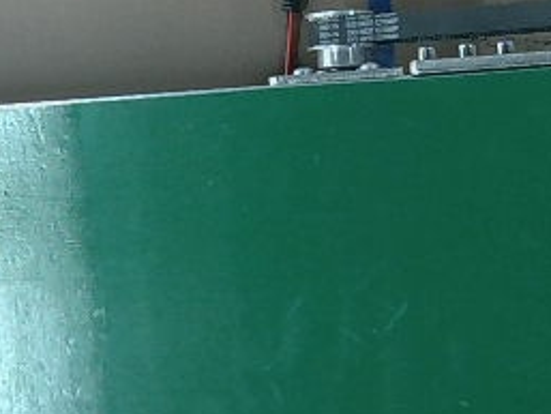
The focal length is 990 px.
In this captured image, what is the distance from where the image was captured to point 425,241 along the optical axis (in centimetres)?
36.1

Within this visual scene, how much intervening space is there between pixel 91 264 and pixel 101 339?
1.12 inches

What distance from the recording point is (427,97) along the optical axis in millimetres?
356

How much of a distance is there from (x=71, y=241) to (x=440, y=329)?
141mm

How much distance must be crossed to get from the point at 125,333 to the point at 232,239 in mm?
54

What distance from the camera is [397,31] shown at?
1.234 ft

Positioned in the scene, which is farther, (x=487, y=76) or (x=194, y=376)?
(x=194, y=376)

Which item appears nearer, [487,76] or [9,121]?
[487,76]

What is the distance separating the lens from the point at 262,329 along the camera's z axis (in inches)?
14.61

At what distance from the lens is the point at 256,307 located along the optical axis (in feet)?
1.217

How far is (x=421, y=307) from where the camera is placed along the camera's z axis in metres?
0.363

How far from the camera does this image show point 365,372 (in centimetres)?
36.7

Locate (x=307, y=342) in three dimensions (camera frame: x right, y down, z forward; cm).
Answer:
(1.2, 5.0, 36.9)

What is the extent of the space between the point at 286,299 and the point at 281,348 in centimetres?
1.8

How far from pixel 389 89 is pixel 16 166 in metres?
0.142

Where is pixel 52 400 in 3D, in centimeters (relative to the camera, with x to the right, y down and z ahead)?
(-8.3, 7.2, 38.3)

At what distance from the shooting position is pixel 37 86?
1.449ft

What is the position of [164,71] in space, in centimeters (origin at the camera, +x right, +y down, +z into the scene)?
(-4.8, -5.9, 43.4)

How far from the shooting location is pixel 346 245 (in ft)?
1.197

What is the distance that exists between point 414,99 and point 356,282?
70mm
